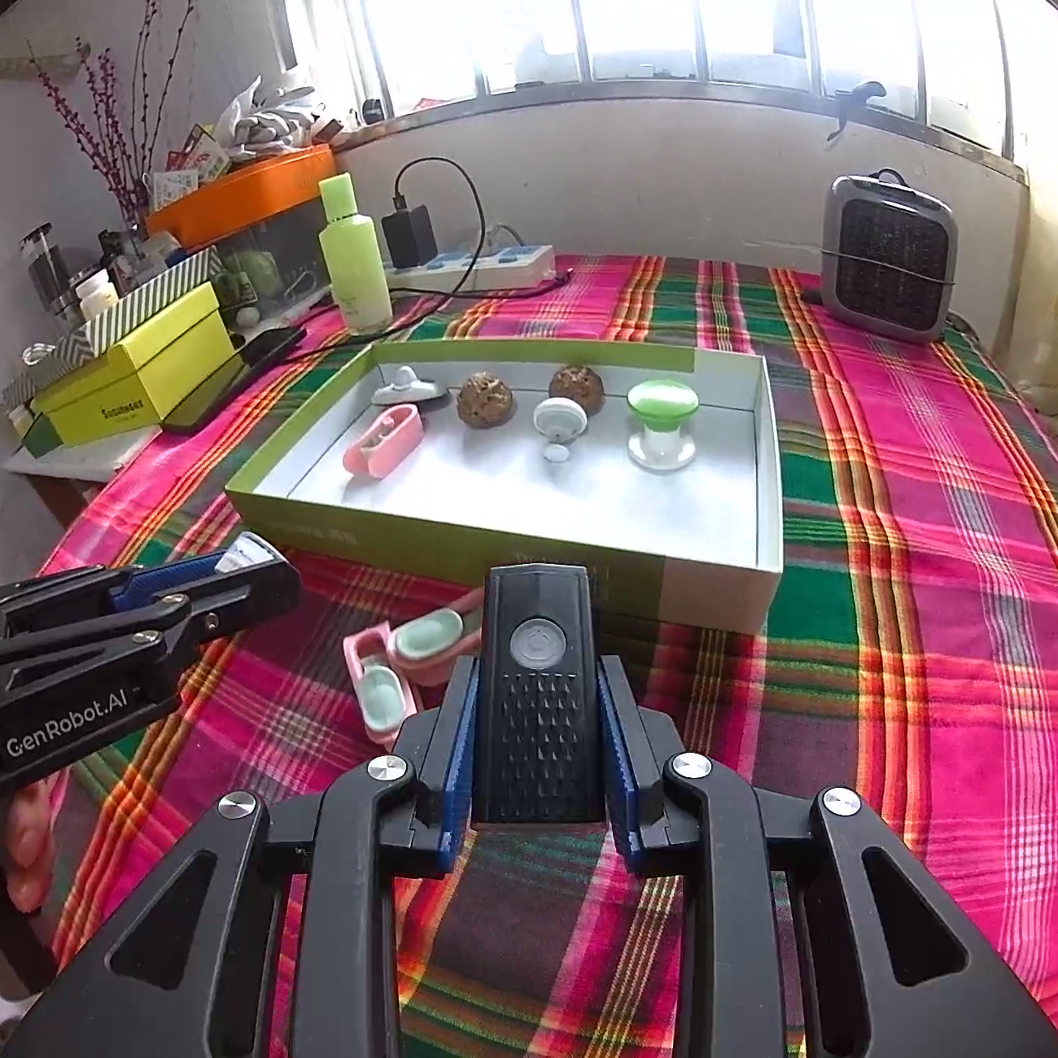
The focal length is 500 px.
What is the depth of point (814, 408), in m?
0.250
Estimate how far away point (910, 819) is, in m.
0.106
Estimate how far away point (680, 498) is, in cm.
21.4
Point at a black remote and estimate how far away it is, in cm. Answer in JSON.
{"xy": [536, 692], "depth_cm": 10.6}
